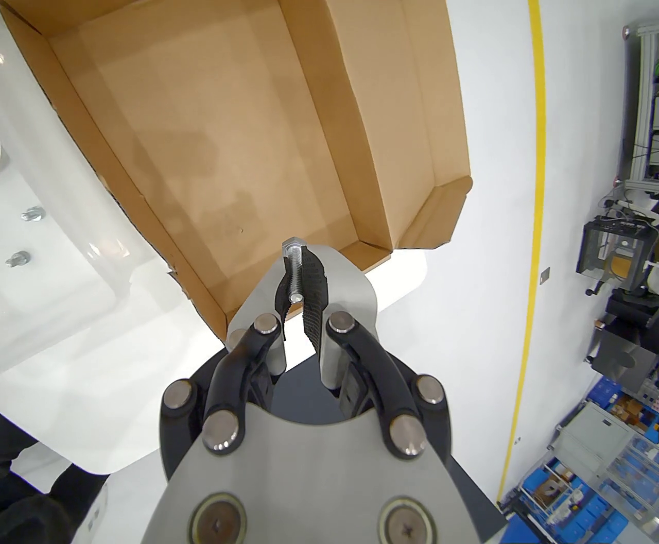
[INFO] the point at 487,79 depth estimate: 111 centimeters.
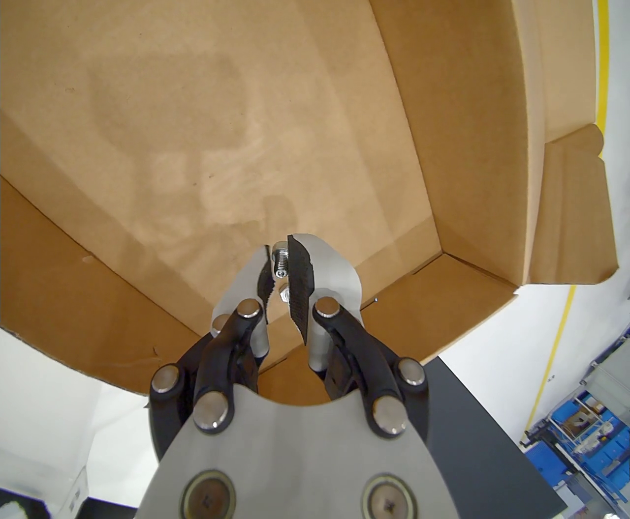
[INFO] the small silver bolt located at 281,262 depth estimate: 12 centimeters.
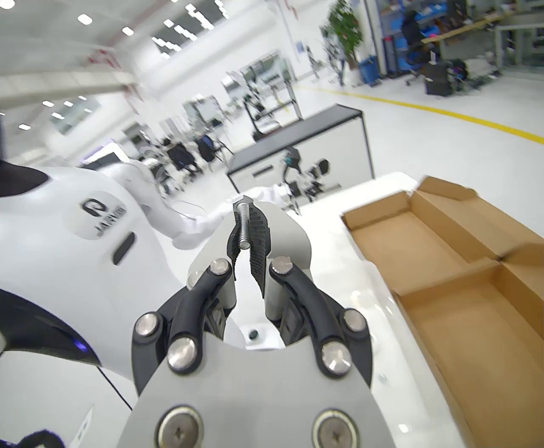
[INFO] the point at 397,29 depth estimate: 314 centimeters.
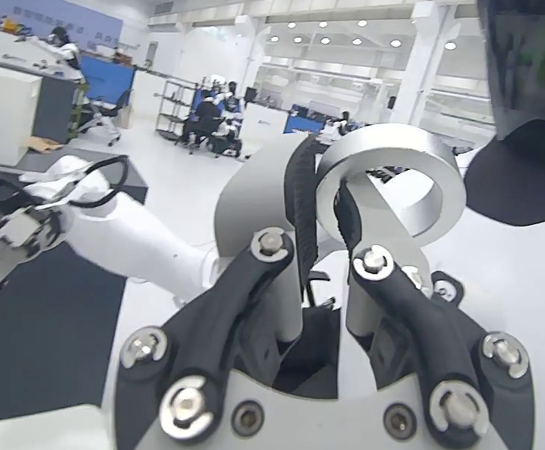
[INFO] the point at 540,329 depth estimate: 23 centimeters.
